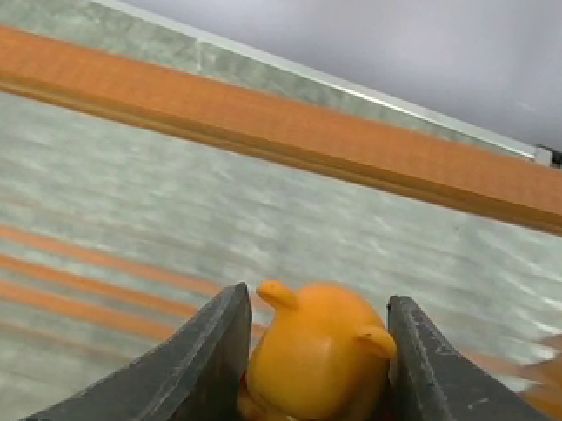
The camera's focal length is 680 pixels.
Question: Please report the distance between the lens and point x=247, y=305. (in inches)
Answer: I'd say 5.5 inches.

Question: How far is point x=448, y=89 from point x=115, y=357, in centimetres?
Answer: 27.8 centimetres

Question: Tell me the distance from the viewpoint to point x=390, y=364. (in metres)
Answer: Maybe 0.116 metres.

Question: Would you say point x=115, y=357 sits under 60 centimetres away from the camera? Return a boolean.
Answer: True

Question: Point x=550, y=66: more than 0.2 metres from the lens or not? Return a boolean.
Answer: True

